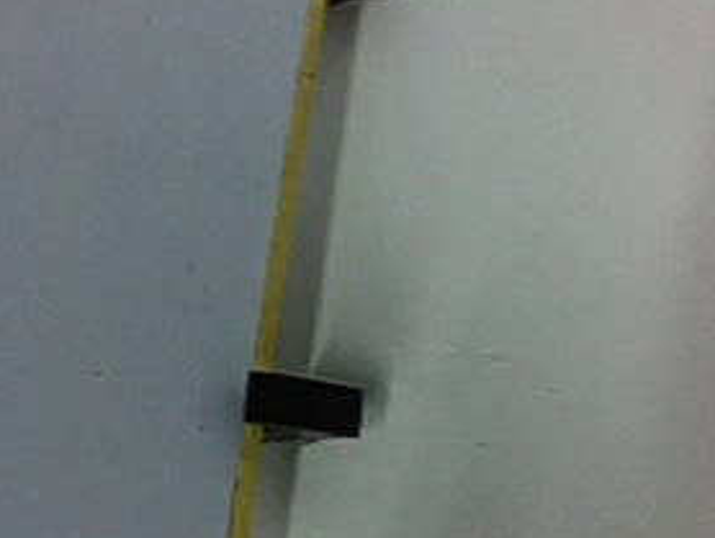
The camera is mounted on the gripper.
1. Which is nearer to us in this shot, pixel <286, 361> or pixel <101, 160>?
pixel <101, 160>
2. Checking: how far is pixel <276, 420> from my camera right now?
22.8 centimeters
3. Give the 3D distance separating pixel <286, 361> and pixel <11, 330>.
9.0 centimeters
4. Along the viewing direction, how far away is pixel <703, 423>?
21.1 centimeters
